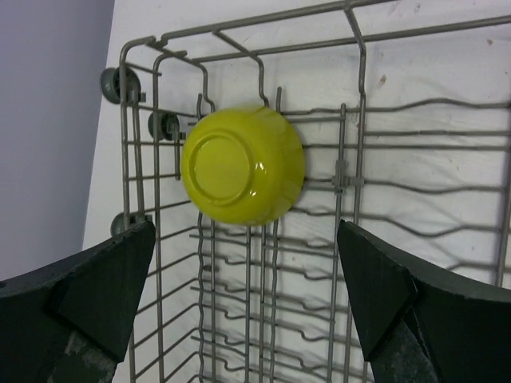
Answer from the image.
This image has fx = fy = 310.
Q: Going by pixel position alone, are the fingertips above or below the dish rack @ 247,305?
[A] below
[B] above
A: [B]
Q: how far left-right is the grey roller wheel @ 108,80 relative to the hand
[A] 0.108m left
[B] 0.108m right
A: [A]
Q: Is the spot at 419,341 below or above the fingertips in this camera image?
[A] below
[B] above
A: [A]
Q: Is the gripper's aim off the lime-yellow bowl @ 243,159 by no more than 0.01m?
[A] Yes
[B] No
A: [B]
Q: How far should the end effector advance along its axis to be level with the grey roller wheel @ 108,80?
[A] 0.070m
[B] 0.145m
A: [B]
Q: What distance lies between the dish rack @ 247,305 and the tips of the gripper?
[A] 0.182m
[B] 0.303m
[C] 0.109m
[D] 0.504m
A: [A]
